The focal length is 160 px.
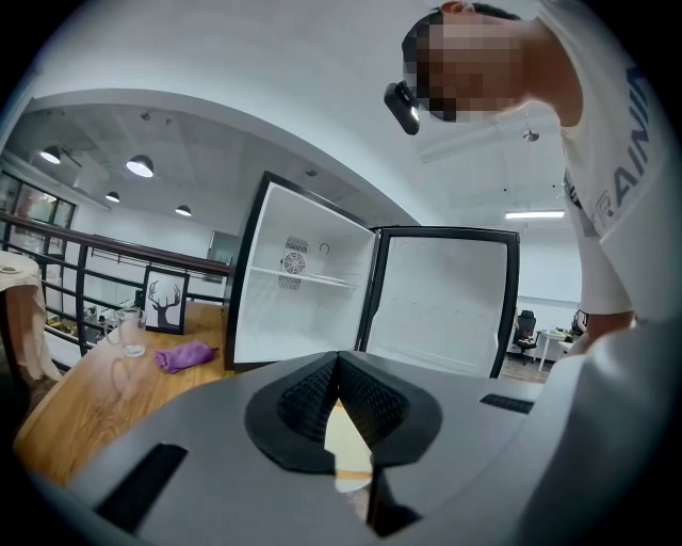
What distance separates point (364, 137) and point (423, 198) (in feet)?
4.958

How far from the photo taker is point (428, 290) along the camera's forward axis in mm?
417

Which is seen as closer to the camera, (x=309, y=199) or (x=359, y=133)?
(x=309, y=199)

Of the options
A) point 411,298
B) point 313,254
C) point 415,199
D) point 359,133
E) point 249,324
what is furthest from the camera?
point 415,199

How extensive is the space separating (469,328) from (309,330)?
547 millimetres

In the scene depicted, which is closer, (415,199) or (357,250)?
(357,250)

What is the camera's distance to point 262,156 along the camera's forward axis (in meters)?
2.326

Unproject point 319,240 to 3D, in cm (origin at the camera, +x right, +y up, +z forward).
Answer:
(-7.5, 13.4, 64.9)

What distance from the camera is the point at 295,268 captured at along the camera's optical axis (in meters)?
0.585

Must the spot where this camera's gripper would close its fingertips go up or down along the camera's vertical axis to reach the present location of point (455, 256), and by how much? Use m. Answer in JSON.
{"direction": "up", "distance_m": 0.099}

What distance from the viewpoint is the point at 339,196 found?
11.420ft

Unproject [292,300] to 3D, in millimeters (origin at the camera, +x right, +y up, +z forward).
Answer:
(-172, -104, 598)

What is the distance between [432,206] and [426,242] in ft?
9.827

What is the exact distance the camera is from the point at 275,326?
21.82 inches

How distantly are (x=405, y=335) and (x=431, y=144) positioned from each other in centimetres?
319.5

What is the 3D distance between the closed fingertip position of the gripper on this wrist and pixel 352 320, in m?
0.455

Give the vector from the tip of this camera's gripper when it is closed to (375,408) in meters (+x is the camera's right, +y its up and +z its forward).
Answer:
(0.012, -0.017, -0.042)

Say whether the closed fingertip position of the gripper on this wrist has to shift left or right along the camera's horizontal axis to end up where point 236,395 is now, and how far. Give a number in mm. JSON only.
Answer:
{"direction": "left", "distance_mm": 51}

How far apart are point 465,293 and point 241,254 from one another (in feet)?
1.778

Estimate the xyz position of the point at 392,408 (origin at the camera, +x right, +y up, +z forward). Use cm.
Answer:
(2.5, -6.1, 5.7)

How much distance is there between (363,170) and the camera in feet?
5.184

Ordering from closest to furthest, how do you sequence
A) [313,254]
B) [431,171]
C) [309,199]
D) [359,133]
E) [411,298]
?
[309,199]
[411,298]
[313,254]
[359,133]
[431,171]

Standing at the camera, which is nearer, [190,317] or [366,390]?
[366,390]

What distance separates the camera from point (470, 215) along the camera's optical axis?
3.373 m

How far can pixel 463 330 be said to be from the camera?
343 mm

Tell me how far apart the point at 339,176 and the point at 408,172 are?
4.404ft

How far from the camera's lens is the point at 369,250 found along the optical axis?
54.8cm
